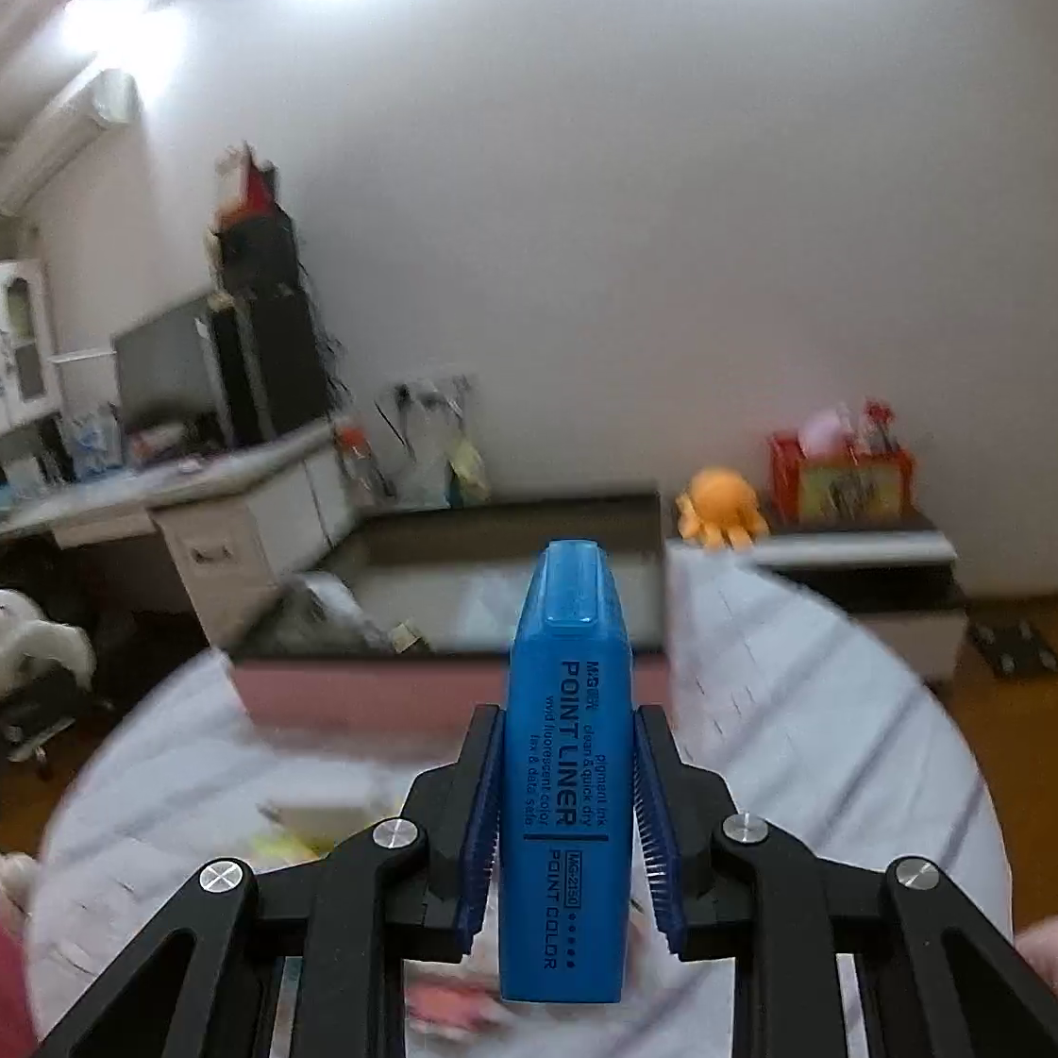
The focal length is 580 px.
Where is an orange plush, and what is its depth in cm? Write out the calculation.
Location: (719, 504)
Edge pixels: (679, 508), (758, 508)
Span in pixels = 758 − 679 = 79 px
Physical span ≈ 17.0 cm
Distance = focal length × physical span ÷ span in pixels = 580 × 17.0 ÷ 79 = 124.8 cm
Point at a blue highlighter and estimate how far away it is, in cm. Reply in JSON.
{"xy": [567, 742], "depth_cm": 10.2}
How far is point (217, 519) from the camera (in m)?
1.077
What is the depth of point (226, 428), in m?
1.198
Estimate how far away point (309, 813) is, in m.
0.234
